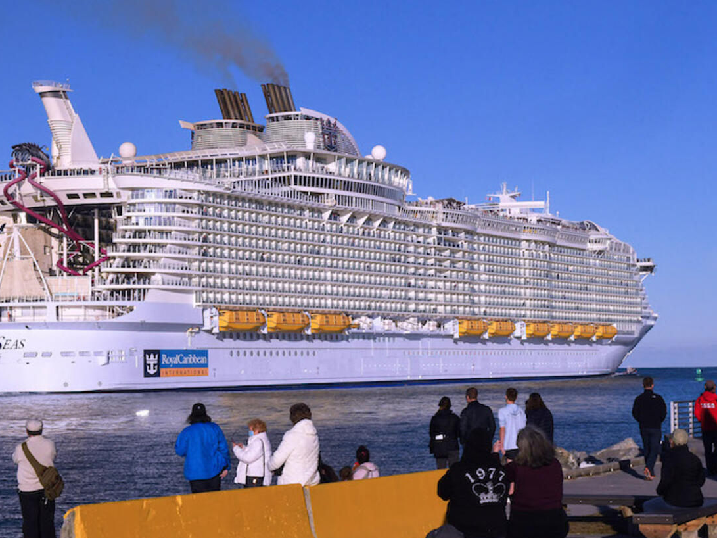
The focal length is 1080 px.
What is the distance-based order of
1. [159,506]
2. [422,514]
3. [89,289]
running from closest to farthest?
1. [159,506]
2. [422,514]
3. [89,289]

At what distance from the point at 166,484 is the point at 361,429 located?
16324 mm

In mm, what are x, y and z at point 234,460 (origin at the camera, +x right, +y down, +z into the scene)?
(-3854, 5955, 33625)

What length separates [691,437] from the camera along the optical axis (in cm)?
2936

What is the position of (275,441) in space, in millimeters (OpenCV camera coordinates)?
(-2843, 5874, 36761)

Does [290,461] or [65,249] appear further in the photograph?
[65,249]

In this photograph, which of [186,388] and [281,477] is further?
[186,388]

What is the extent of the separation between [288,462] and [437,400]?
51469mm

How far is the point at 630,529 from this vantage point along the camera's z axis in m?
14.5

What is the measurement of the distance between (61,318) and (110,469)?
3679 centimetres

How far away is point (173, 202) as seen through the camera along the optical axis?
72.4 meters

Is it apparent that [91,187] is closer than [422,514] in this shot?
No

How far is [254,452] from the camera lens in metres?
14.5

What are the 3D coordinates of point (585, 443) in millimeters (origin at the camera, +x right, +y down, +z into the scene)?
(7743, 5966, 37340)

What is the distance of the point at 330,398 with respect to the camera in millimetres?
66861

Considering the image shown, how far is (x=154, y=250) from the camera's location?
233ft

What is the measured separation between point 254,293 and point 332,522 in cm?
6544

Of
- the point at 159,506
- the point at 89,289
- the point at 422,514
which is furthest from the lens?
the point at 89,289

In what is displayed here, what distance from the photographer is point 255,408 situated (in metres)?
54.5

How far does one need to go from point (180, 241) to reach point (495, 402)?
80.3 ft

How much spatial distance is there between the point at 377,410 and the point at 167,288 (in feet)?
67.2

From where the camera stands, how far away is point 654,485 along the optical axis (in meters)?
18.7

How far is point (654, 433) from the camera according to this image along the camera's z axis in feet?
64.2
